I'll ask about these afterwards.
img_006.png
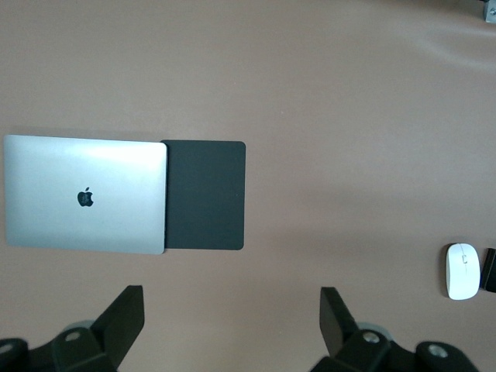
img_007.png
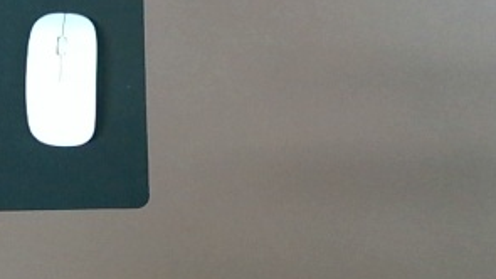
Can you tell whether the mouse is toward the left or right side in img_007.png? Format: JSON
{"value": "left"}
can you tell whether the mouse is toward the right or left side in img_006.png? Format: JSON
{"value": "right"}
